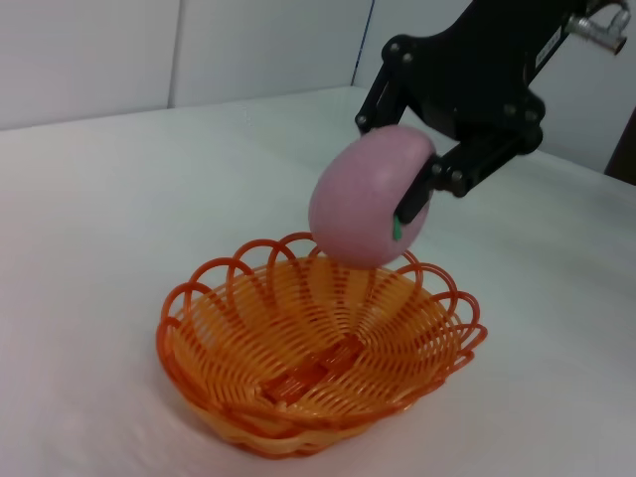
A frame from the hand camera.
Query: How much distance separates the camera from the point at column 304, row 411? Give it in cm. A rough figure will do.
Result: Estimated at 27 cm.
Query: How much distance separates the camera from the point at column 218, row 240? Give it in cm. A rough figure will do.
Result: Estimated at 40 cm.
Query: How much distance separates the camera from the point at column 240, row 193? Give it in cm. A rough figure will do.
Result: Estimated at 47 cm.
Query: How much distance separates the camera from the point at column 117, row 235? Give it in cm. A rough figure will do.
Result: Estimated at 38 cm.
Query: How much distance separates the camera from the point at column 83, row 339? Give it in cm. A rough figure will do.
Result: Estimated at 29 cm.
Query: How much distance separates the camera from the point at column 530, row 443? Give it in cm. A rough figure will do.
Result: Estimated at 29 cm.
